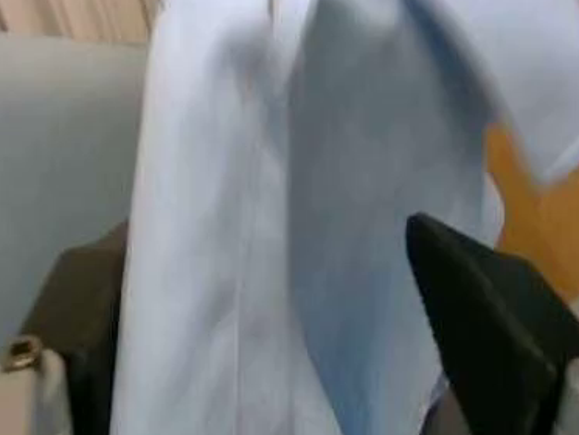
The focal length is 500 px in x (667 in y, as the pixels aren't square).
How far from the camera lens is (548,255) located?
112.0 centimetres

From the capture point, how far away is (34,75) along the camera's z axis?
0.63m

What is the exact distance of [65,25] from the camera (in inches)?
41.75

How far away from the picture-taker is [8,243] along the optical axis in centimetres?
67.5

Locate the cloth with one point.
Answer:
(263,341)

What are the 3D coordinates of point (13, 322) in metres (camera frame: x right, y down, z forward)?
(-0.382, 0.108, 0.657)

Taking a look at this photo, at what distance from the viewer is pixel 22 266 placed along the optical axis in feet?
2.29

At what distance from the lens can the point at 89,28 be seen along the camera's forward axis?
1078 mm

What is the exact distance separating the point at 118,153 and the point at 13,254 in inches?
7.52

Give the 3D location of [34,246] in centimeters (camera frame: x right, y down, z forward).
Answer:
(-37.6, 3.1, 70.9)

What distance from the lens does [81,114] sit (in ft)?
2.13

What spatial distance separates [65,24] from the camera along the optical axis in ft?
3.47
